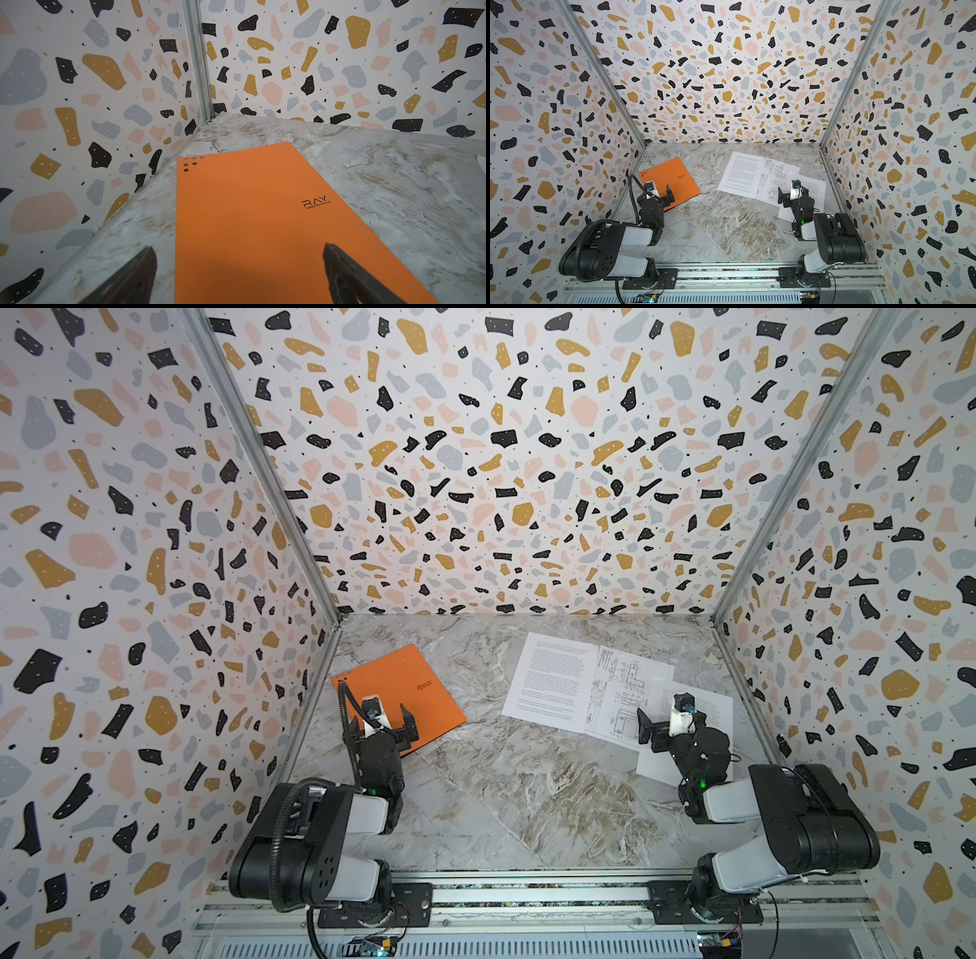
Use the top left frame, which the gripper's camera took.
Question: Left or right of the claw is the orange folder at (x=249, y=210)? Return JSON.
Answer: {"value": "right"}

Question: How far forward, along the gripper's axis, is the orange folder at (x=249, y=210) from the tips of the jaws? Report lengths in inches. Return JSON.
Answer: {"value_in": 4.9}

